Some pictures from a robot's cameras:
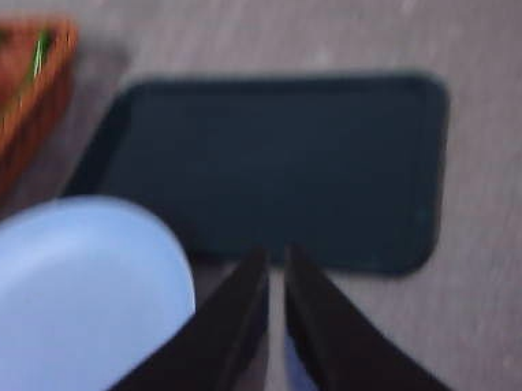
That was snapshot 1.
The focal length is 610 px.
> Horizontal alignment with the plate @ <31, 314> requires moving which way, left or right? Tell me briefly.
Left for the plate @ <31, 314>.
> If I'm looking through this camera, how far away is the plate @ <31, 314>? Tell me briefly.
Roughly 39.7 cm from the viewpoint.
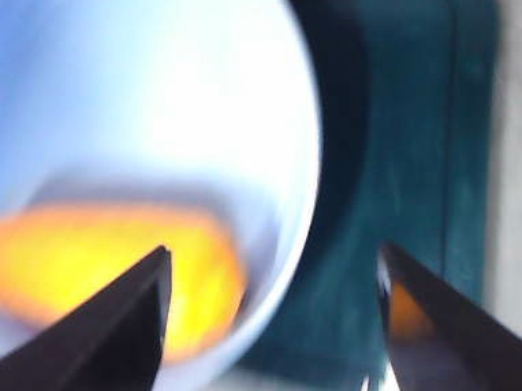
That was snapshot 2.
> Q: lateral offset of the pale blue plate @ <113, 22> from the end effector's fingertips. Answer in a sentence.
It comes to 7.1 cm to the left.
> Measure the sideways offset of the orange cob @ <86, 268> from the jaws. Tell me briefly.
From here, 6.9 cm to the left.
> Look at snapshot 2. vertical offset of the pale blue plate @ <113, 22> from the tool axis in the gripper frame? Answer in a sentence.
Jog 1.2 cm up.
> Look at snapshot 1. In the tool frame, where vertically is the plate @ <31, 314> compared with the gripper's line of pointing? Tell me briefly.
Approximately 19.1 cm down.
